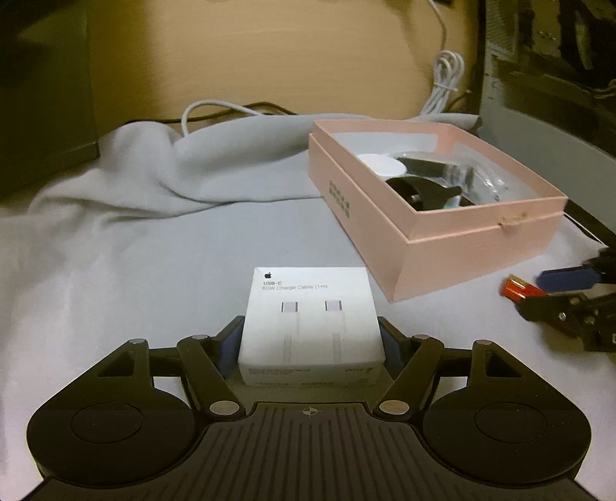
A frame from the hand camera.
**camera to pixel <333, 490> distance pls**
About 3.9 cm from the camera.

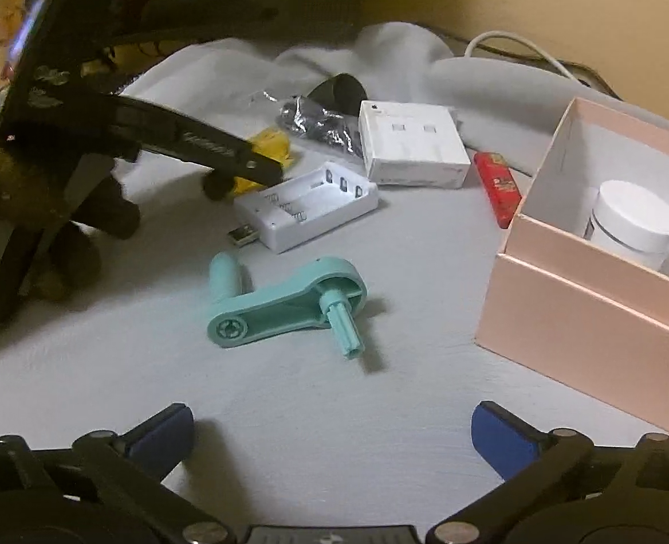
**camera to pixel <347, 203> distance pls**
About 25.8 cm from the camera.

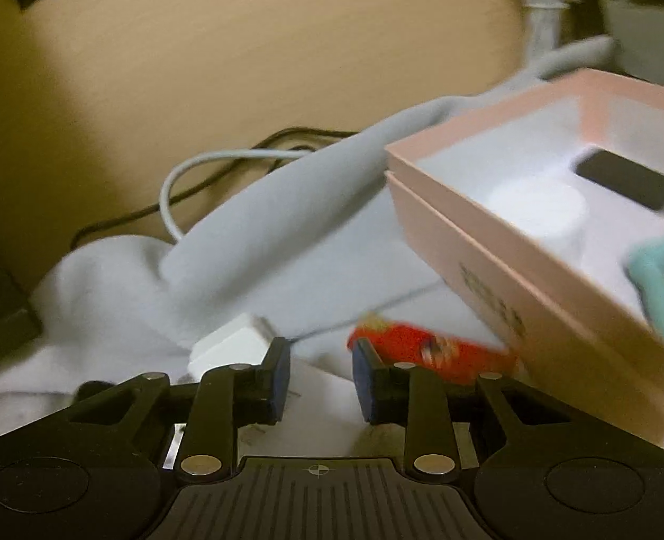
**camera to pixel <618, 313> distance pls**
About 8.7 cm from the camera.

